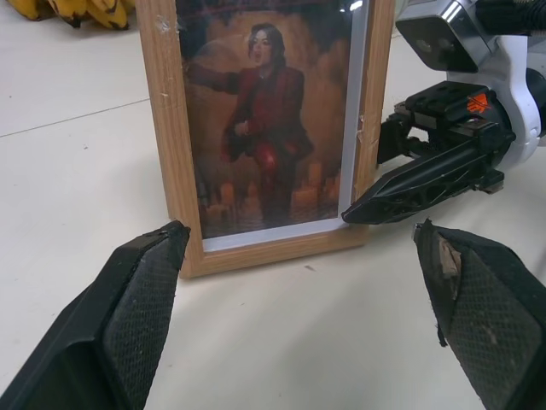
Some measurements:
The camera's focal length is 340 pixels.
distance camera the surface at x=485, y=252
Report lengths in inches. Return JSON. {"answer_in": 2.9}
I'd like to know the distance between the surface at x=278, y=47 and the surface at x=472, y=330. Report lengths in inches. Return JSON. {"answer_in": 5.4}
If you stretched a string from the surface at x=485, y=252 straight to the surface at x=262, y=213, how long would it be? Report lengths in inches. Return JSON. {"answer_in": 5.1}
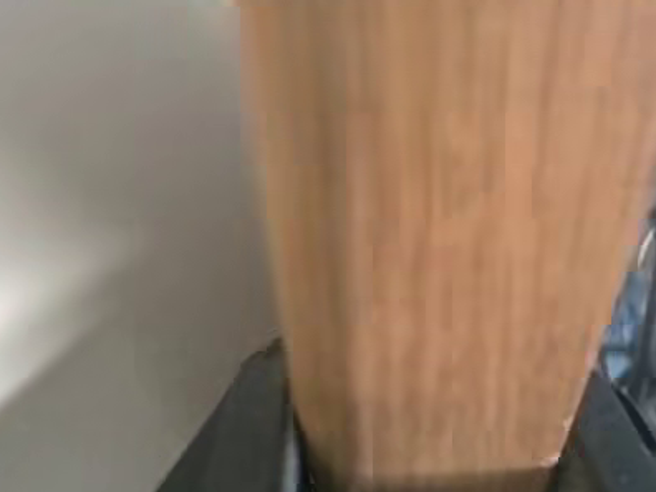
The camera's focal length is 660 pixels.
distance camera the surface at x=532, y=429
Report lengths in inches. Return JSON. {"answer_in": 2.4}
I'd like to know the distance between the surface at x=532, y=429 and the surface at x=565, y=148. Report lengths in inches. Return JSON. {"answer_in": 1.1}
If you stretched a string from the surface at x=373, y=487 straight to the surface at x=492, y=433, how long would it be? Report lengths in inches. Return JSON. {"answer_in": 0.5}
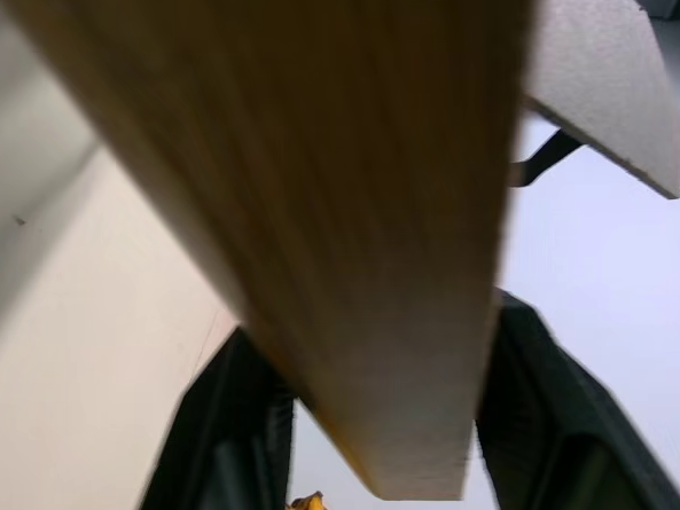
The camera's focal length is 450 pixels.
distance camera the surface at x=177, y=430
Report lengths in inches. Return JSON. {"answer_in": 2.5}
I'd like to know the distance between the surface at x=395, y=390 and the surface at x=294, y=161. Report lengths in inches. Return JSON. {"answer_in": 1.5}
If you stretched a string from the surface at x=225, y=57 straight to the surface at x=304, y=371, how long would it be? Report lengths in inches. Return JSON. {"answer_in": 1.7}
